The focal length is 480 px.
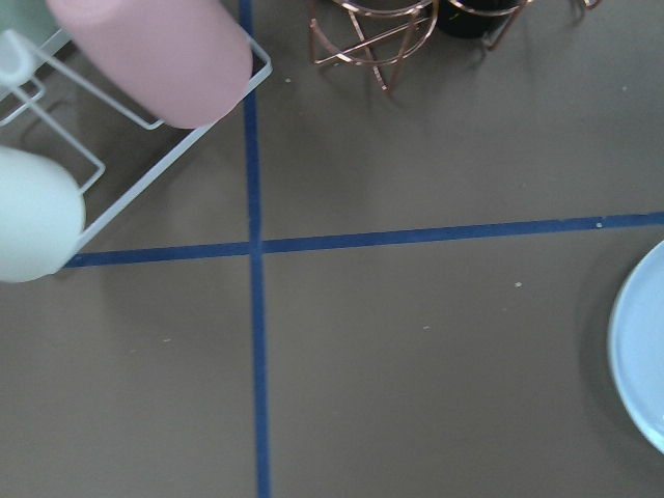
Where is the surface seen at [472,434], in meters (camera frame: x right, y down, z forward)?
(0.104, 0.136, 0.359)

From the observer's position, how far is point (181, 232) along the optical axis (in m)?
0.364

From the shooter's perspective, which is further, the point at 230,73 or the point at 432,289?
the point at 432,289

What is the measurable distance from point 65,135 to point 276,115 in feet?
0.508

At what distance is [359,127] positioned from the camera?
0.374 m

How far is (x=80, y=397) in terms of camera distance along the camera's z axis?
35.3 cm

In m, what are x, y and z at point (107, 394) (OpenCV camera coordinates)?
(-0.165, 0.105, 0.354)

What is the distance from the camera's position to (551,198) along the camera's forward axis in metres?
0.373

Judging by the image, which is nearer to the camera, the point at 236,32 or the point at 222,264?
the point at 236,32

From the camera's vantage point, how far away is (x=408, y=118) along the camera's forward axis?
37.5 centimetres

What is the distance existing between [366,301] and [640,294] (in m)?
0.208

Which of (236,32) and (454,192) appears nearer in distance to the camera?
(236,32)

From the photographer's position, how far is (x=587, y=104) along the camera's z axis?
0.380 meters

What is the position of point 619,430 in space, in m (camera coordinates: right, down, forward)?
(0.217, 0.135, 0.362)

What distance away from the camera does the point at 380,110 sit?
375mm

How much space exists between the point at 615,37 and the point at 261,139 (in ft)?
0.964

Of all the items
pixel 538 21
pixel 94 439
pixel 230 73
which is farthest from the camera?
pixel 538 21

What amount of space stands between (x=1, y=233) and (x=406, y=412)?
0.917ft

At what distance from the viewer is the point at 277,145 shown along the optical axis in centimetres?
37.1

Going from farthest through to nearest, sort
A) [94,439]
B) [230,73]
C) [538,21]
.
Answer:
[538,21] → [94,439] → [230,73]

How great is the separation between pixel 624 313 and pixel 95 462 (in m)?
0.407

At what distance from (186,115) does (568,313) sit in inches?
12.10

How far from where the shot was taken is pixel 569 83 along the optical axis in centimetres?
38.0
